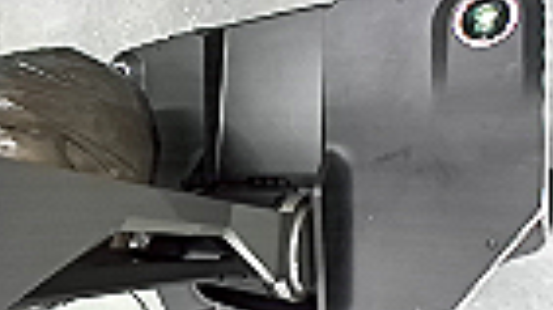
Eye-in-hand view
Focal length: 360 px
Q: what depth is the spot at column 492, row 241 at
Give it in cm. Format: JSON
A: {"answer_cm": 35.9}
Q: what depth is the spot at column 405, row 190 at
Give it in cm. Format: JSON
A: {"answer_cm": 39.2}
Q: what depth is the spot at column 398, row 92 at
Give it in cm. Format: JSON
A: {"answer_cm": 39.7}
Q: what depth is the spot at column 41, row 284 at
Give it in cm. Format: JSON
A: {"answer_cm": 19.7}
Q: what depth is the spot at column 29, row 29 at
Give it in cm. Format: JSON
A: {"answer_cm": 115.1}
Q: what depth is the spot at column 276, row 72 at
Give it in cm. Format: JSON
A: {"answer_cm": 52.5}
